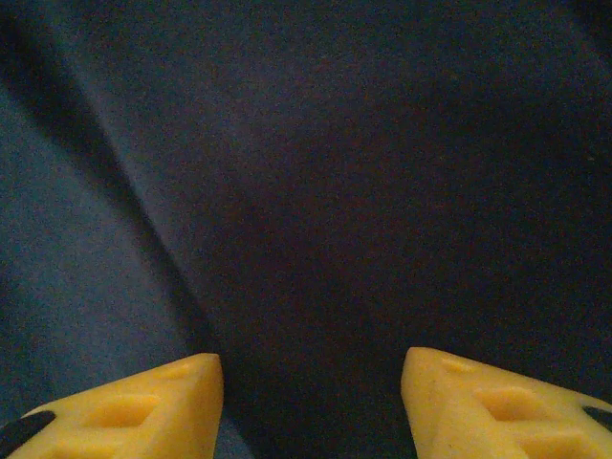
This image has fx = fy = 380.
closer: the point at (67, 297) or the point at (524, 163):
point at (524, 163)
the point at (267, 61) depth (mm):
104
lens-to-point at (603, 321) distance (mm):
92
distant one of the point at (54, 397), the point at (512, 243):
point at (54, 397)
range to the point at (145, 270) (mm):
114
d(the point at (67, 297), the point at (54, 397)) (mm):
33
